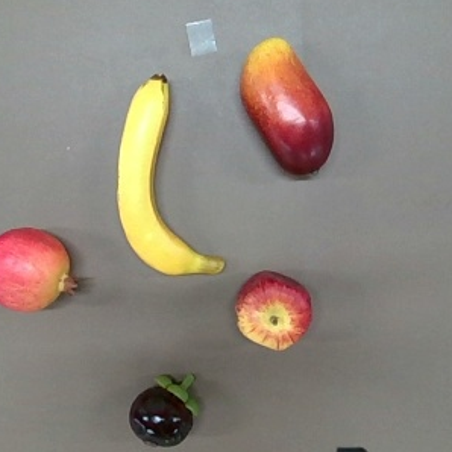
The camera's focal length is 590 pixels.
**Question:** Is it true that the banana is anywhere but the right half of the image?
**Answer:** yes

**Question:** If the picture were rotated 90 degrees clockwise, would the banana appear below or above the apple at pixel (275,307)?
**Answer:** above

